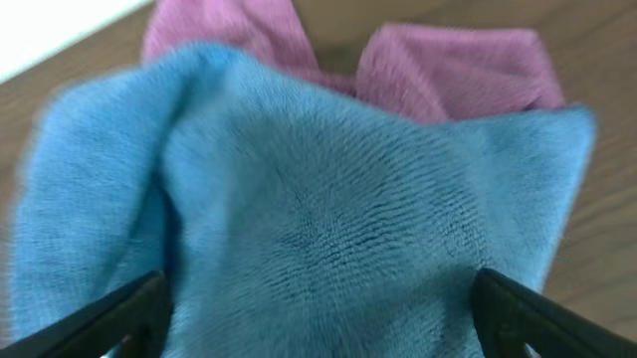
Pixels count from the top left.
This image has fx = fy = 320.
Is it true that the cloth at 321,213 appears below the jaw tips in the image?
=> No.
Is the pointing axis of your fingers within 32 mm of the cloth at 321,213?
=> yes
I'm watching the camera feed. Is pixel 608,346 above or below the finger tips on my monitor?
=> Below.
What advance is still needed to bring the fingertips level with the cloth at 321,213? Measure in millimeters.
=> 19 mm.
